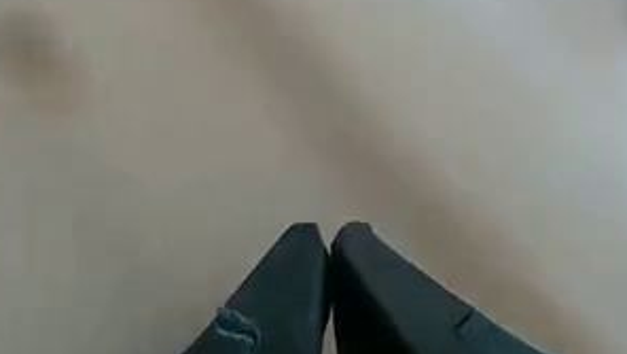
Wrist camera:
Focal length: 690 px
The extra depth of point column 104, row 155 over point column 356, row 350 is 3.5 centimeters.
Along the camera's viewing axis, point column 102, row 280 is 11.7 centimeters out.
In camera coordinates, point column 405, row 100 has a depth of 13.7 centimeters.
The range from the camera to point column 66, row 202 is 12.0 centimeters.
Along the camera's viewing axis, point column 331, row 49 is 13.9 centimeters out.
